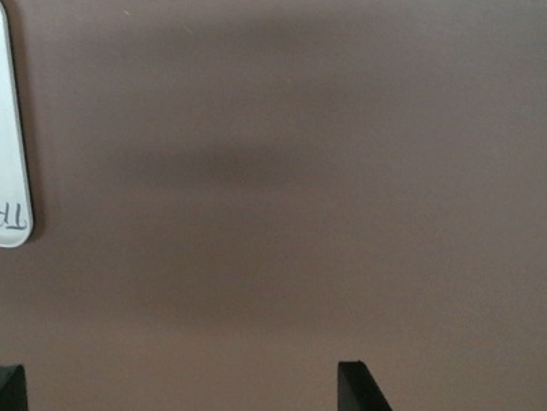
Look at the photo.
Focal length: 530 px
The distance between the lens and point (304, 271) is 49.5 centimetres.
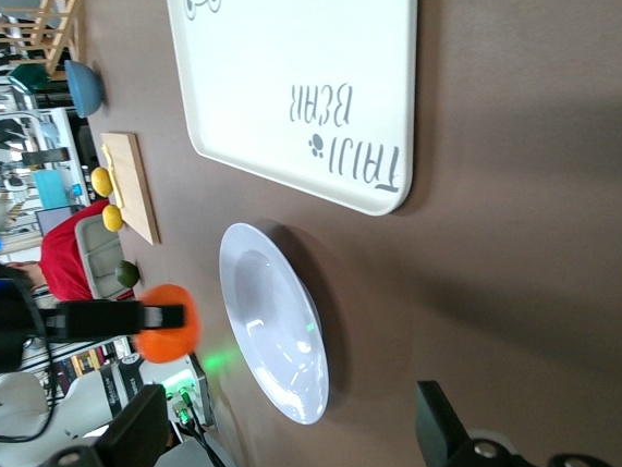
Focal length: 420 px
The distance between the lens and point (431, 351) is 29.2 centimetres.
